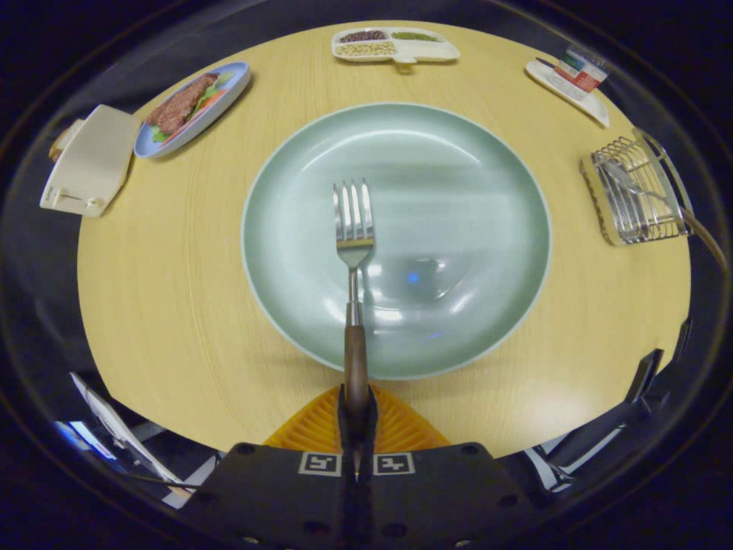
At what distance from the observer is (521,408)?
0.482 ft

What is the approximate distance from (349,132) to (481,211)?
115 mm

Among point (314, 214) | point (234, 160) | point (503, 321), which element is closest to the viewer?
point (503, 321)

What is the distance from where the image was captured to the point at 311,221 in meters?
0.160

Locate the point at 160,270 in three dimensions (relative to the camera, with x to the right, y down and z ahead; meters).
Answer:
(-0.211, -0.007, 0.185)

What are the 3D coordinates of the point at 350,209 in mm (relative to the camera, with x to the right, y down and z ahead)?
(-11, -49, 157)

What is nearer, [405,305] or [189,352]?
[405,305]

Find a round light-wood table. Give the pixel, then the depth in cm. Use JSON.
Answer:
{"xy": [175, 305], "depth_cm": 18.2}

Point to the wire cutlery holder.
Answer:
[634,198]

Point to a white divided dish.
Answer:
(397, 46)

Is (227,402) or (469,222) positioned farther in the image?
(227,402)

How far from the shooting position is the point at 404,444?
74 millimetres

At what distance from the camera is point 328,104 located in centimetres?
17.4

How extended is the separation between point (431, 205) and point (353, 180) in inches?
2.21

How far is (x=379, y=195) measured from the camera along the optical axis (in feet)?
0.521

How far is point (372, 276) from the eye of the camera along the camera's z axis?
0.158 meters

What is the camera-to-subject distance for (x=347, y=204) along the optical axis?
158mm

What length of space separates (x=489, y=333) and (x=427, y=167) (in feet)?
0.446

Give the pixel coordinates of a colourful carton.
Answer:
(582, 70)

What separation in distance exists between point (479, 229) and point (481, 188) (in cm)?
3.6

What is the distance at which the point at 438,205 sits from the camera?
15.5cm

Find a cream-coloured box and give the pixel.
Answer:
[92,160]

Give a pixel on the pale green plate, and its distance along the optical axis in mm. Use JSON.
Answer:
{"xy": [481, 176], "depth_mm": 150}
